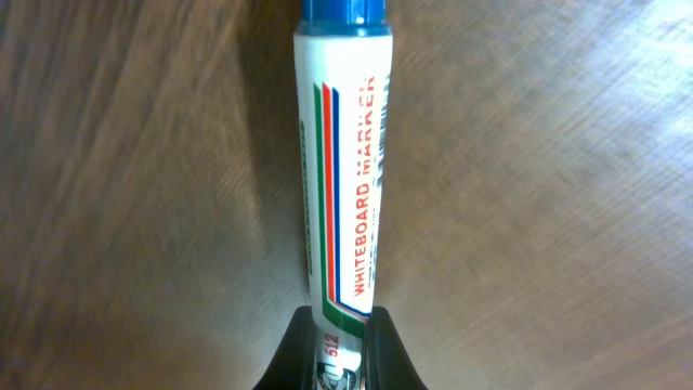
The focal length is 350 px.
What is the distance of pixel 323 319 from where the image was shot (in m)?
0.079

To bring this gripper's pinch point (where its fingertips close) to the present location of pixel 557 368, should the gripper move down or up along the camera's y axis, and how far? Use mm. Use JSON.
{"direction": "down", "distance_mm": 23}

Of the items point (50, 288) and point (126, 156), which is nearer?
point (126, 156)

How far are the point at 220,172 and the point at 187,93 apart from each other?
19mm

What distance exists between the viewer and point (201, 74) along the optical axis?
0.236 ft

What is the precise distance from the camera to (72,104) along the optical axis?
0.076 meters

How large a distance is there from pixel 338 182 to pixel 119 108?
52 millimetres

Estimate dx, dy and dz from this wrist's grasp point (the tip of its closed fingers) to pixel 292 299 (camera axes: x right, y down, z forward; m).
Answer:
(-0.015, -0.004, 0.009)

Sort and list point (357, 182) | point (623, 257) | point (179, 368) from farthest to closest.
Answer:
point (179, 368) → point (623, 257) → point (357, 182)

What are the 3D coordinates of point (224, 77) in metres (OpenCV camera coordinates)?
(-0.024, -0.024, 0.072)

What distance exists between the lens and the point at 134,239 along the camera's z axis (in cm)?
9.4

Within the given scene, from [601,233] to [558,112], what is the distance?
1.46 inches

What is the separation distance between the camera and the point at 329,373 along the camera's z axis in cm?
8.5

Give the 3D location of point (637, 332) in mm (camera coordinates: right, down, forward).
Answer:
(89, 42, 105)

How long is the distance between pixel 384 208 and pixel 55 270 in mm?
97

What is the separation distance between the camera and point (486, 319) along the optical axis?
10.5cm

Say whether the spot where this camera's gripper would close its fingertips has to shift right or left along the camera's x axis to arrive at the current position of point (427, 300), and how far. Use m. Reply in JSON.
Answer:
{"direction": "right", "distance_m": 0.025}

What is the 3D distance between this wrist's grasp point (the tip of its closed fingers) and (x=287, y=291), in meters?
0.019

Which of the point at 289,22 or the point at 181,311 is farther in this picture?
the point at 181,311

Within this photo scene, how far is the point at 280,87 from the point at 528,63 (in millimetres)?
50

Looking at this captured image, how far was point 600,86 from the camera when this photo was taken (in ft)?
0.231

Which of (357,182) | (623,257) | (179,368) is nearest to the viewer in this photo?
(357,182)

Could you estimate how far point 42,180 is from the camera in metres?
0.086

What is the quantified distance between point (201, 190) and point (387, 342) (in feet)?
0.182

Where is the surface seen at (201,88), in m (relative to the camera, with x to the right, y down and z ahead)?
(-0.030, -0.022, 0.073)

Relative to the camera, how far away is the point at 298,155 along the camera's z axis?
8.0cm

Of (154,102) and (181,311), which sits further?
(181,311)
